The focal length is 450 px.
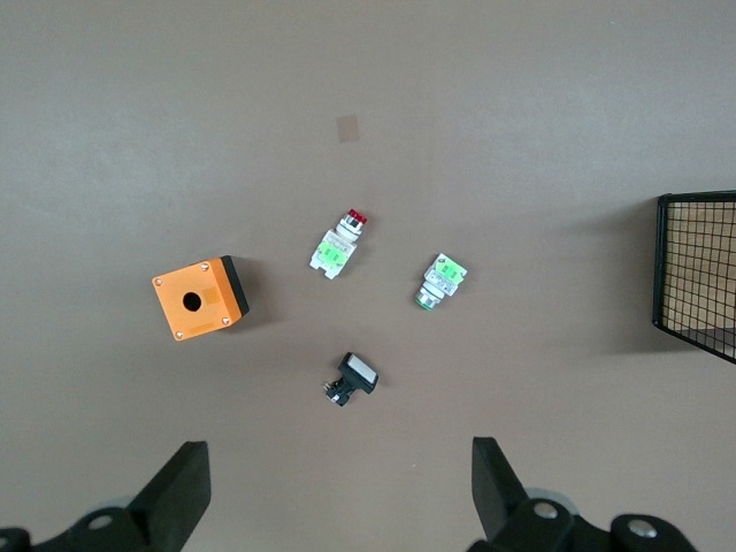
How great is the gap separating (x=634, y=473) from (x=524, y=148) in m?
0.44

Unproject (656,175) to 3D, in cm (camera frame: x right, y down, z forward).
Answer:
(32.8, -12.2, 50.9)

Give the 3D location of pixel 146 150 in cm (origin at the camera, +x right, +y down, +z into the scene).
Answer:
(-27.1, -15.8, 53.3)

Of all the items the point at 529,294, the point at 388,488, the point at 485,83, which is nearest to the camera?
the point at 485,83

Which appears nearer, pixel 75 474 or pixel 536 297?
pixel 536 297

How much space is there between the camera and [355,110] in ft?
1.68

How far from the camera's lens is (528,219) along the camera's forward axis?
0.53 meters

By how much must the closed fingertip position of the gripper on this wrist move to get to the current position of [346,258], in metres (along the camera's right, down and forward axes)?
(-0.018, -0.089, 0.353)

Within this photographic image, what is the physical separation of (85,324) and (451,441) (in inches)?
19.74

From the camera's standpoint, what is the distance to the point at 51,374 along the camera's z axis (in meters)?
0.59

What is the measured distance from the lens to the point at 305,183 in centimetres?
53.1

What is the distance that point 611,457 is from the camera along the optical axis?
57.2cm

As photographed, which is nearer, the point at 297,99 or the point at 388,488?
the point at 297,99

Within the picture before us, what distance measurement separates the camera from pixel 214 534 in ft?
2.05

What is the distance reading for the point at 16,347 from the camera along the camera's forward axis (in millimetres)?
589

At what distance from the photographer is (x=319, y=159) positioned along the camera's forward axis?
1.722 feet

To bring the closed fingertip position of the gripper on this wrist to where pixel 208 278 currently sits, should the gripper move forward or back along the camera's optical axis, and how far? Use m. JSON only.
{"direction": "forward", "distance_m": 0.327}

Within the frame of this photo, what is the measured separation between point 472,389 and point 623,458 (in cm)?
21.9

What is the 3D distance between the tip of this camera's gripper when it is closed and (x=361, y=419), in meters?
0.43

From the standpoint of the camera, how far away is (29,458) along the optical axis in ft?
2.03

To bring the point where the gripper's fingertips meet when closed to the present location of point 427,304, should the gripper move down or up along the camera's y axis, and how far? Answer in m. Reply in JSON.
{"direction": "up", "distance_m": 0.035}

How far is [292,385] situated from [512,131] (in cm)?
41.1

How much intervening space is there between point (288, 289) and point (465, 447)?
0.31 metres

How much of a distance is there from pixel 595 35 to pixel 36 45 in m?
0.64

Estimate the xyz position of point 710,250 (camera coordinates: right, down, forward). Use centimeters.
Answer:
(36.4, -3.3, 47.5)

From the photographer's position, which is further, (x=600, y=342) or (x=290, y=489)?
(x=290, y=489)

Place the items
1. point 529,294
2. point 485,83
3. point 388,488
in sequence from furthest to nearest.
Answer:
point 388,488, point 529,294, point 485,83
